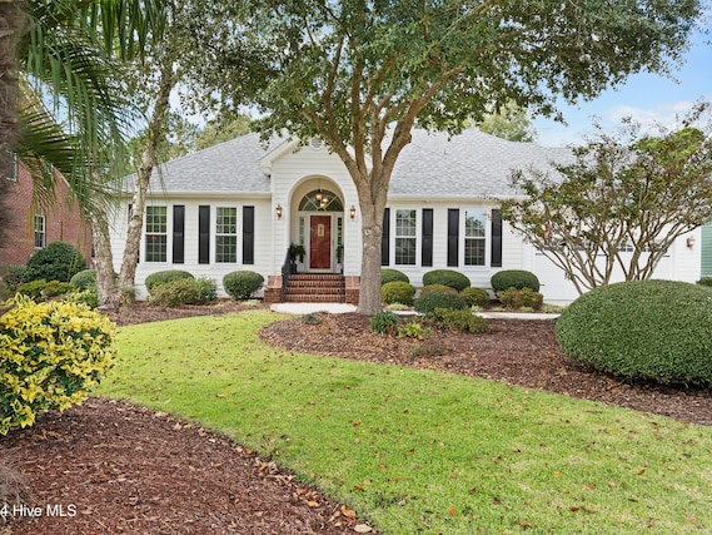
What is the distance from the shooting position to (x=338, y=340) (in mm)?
8771

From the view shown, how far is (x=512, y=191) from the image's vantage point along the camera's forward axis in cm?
1641

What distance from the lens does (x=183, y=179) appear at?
16822 mm

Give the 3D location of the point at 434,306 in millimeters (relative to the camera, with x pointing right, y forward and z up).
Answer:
(1882, 11505, -925)

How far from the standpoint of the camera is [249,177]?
17259 millimetres

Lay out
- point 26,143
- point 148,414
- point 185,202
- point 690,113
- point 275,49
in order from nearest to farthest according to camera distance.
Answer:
point 26,143, point 148,414, point 690,113, point 275,49, point 185,202

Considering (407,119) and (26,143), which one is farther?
(407,119)

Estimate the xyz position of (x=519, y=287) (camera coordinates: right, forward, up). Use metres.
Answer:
(5.26, 15.44, -0.64)

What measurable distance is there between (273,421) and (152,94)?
1018 centimetres

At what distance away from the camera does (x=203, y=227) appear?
16.6 meters

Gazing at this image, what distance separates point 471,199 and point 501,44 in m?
7.08

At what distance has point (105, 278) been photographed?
41.9ft

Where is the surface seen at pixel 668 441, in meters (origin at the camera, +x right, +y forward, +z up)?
(2.86, 4.37, -1.59)

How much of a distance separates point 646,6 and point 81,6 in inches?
325

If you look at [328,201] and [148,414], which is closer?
[148,414]

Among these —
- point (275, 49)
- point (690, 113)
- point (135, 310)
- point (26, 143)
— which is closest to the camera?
point (26, 143)

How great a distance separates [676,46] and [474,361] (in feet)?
21.7

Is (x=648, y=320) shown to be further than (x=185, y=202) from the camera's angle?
No

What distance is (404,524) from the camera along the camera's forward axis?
3.09 meters

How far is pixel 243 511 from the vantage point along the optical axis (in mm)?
3036

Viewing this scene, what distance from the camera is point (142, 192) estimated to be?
12.7 meters

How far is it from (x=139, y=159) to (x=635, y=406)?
5.60 metres

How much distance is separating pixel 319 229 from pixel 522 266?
7296 millimetres
